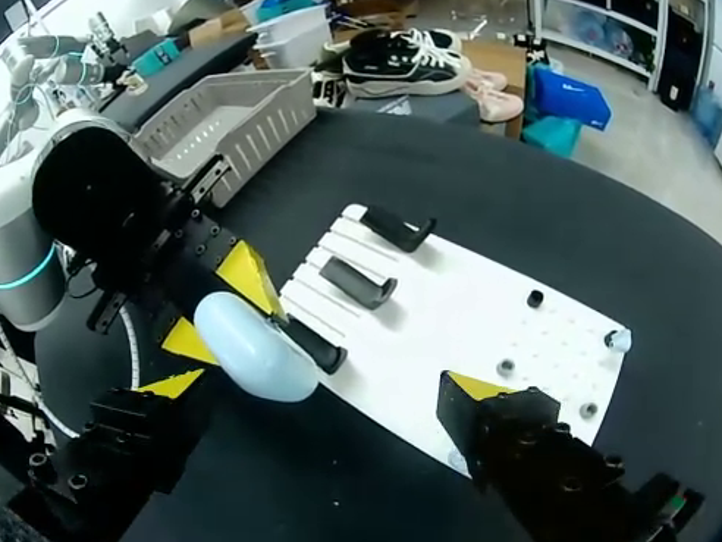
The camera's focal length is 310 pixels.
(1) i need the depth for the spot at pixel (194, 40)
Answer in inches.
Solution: ~61.7 in.
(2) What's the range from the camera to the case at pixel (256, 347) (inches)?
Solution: ~3.8 in.
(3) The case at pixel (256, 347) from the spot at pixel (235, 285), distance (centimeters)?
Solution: ~3.9 cm.
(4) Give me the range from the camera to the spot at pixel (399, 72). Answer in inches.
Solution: ~22.2 in.
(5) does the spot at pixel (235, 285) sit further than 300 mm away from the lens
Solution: No.
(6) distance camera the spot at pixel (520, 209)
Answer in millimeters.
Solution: ~277 mm.
